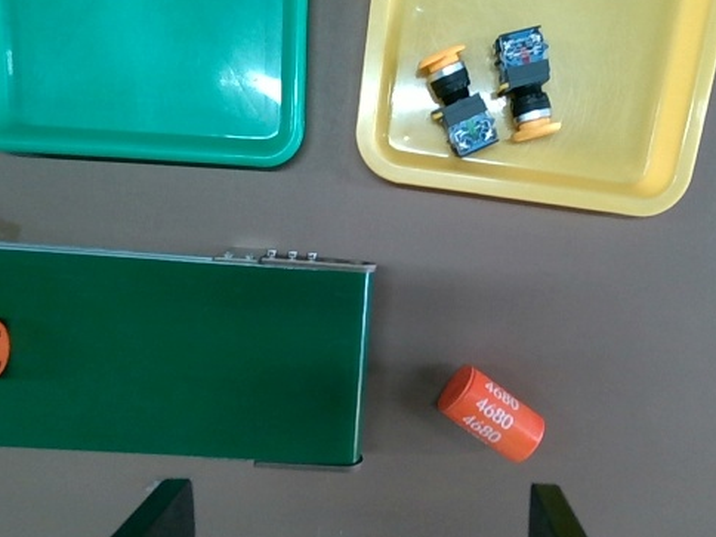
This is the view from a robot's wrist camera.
**Question:** Quick one: depth of the surface at (654, 462)? In metres, please.
**Answer:** 0.500 m

**Question:** How far off is the surface at (56, 52) from whoever took this picture? In metres, please.
**Answer:** 0.465 m

**Question:** need distance the surface at (709, 209) to the surface at (579, 333)
In metres, please.
**Answer:** 0.151 m

**Question:** How far off is the surface at (207, 218) from whoever took this picture? In metres, please.
**Answer:** 0.481 m

**Question:** Please report the distance between the lens and the surface at (611, 68). In metres, please.
**Answer:** 0.446 m

